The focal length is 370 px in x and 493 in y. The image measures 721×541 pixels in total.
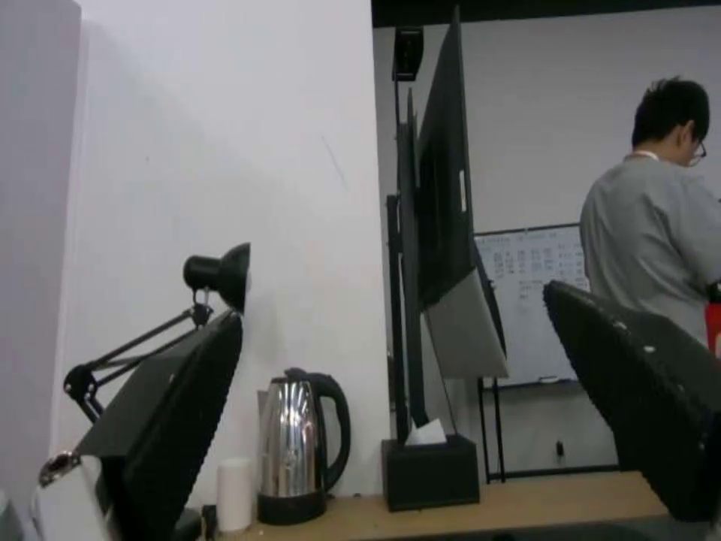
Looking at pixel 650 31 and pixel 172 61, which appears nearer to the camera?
pixel 172 61

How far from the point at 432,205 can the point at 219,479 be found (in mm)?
775

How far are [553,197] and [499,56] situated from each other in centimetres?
111.9

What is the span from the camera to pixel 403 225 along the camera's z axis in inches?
43.48

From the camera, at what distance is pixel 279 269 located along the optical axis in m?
0.961

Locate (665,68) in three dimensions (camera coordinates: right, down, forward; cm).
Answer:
(274.3, -139.0, 322.0)

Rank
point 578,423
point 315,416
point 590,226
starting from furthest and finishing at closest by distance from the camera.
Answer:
point 578,423
point 590,226
point 315,416

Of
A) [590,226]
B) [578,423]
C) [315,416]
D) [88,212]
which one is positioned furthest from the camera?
[578,423]

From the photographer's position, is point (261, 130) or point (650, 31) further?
point (650, 31)

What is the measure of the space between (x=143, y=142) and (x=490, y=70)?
3.182 m

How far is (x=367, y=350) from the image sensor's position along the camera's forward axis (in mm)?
930

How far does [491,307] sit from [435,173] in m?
1.016

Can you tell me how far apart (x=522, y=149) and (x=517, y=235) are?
2.416 feet

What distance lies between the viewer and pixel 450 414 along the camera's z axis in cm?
302.0

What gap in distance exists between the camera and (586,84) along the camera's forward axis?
3267 mm

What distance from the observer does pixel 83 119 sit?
3.379ft

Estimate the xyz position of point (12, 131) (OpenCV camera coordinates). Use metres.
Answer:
(-0.807, -0.251, 0.835)

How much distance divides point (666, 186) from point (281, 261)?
1.174 m

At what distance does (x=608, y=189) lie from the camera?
4.118 ft

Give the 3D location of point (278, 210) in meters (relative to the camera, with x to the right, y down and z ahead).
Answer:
(-0.221, -0.131, 0.986)

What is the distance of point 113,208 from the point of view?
3.268 feet

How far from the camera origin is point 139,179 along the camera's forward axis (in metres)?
1.007
